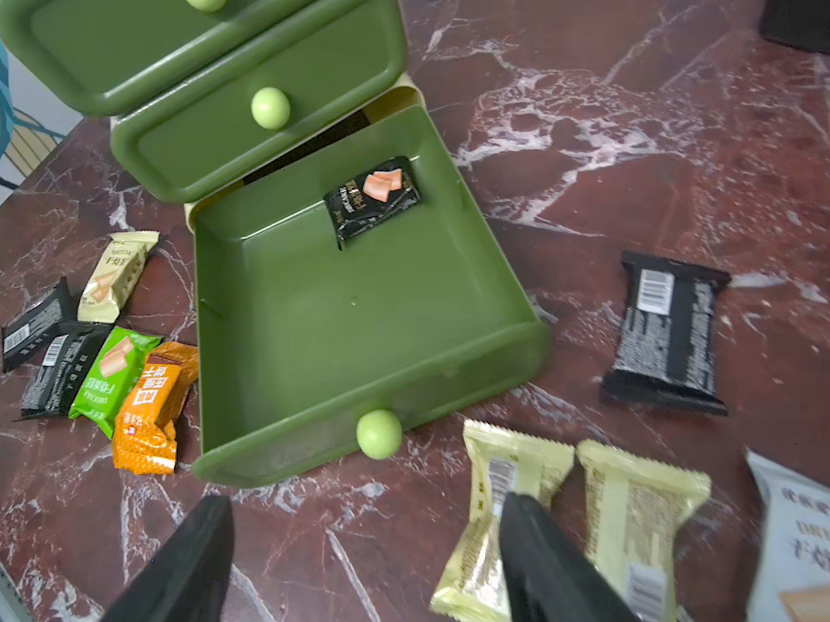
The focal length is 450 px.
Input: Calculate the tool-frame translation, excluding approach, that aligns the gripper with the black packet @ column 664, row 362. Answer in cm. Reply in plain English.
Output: To center the black packet @ column 664, row 362 on the tool axis, the gripper moves 15.5 cm to the right and 6.0 cm down.
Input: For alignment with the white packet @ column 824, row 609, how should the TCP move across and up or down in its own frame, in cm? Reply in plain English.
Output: Aligning the claw with the white packet @ column 824, row 609 in the gripper's own frame takes 17.7 cm to the right and 10.1 cm down.
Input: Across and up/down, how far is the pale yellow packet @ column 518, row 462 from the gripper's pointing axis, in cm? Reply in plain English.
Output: Aligning the claw with the pale yellow packet @ column 518, row 462 in the gripper's own frame takes 7.7 cm to the right and 9.8 cm down.
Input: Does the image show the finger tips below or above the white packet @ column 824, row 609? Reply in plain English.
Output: The finger tips appear above the white packet @ column 824, row 609 in the image.
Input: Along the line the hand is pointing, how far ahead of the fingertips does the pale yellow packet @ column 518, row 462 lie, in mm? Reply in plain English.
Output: Along where the gripper points, the separation between its tips and the pale yellow packet @ column 518, row 462 is 99 mm.
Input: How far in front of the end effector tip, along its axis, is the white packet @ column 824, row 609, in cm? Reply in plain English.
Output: In the pointing direction, the distance still to close between the jaws and the white packet @ column 824, row 609 is 3.7 cm.
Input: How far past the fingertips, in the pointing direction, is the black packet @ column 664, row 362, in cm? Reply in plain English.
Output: Projected onto the approach axis, the distance from the fingertips to the black packet @ column 664, row 362 comes to 12.6 cm.
